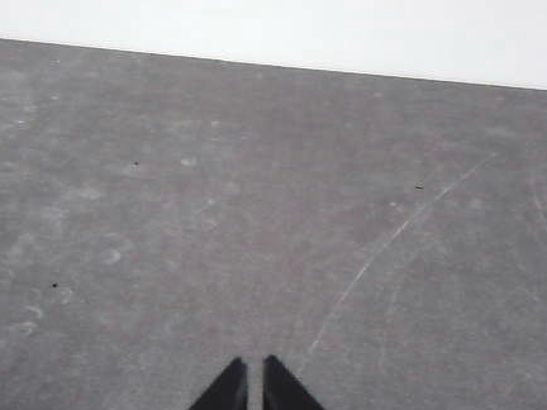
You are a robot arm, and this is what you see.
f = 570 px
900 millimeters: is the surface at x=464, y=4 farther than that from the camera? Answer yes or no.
No.
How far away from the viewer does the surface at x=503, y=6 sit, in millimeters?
677
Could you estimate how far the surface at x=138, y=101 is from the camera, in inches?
22.3
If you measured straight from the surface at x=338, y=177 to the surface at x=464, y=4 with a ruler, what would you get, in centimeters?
33.2
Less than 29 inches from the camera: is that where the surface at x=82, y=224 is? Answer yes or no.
Yes.
